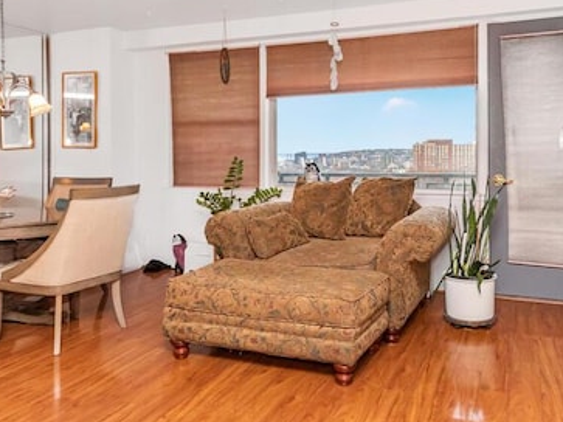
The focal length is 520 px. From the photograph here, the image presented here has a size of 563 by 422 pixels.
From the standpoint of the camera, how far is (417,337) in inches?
129

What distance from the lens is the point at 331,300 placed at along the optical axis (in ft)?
8.68

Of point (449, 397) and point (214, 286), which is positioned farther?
point (214, 286)

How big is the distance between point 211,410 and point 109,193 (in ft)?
4.74

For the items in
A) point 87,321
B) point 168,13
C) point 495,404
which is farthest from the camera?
point 168,13

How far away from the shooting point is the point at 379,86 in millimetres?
4321

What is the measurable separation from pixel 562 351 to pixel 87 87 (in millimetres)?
4642

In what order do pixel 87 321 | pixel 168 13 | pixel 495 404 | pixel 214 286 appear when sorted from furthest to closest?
pixel 168 13 → pixel 87 321 → pixel 214 286 → pixel 495 404

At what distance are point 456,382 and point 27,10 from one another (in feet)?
14.6

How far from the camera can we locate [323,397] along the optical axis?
2553 millimetres

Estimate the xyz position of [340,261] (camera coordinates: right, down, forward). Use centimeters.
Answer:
(39, 31, 334)

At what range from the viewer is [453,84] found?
407 cm

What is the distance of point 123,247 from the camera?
3541 mm

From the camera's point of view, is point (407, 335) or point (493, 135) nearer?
point (407, 335)

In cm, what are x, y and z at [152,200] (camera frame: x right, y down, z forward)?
(-131, -13, 551)

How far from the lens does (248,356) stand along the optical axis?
3.10 meters

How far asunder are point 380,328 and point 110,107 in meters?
3.51

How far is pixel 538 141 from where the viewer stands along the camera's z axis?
383 centimetres

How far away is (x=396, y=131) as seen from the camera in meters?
4.46

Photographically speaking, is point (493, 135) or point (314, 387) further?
point (493, 135)

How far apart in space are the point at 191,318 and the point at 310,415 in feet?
3.01

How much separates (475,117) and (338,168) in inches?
51.4

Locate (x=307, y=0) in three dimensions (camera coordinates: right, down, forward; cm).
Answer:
(22, -172, 408)
